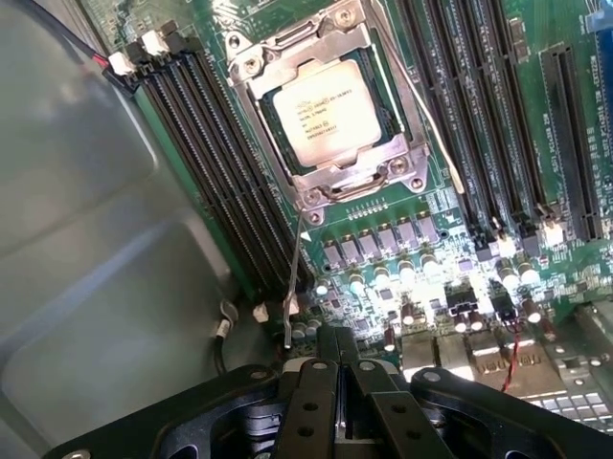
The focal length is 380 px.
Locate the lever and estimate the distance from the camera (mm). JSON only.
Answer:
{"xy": [292, 278], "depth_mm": 218}

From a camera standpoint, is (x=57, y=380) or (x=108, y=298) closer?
(x=57, y=380)

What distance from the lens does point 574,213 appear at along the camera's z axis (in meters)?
0.179

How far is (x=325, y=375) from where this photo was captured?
0.329 feet

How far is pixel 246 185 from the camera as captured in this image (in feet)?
0.666

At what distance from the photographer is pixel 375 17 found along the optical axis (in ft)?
0.521

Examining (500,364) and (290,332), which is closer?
(500,364)

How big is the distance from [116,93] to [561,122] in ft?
0.691

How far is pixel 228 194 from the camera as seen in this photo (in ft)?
0.673

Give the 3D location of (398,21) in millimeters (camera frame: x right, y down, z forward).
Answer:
(39, -90, 159)

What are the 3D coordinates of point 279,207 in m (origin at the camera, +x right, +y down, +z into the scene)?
(-0.015, -0.014, 0.208)

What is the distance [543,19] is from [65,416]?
0.231 meters

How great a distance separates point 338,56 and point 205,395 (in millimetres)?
143

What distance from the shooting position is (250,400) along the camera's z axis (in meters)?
0.093

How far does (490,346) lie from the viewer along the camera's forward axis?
0.209m

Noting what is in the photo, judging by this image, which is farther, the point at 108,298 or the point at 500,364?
the point at 500,364

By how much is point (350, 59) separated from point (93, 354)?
6.22 inches

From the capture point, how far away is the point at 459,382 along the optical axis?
0.316ft
